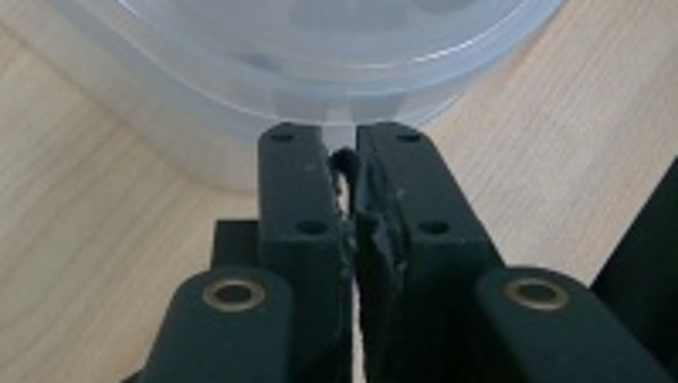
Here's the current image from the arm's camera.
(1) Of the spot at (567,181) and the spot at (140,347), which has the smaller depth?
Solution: spot at (140,347)
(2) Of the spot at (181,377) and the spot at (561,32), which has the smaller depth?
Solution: spot at (181,377)
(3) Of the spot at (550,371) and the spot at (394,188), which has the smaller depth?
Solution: spot at (550,371)
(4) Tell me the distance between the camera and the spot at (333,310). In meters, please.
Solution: 0.087
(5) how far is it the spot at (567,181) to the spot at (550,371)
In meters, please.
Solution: 0.173
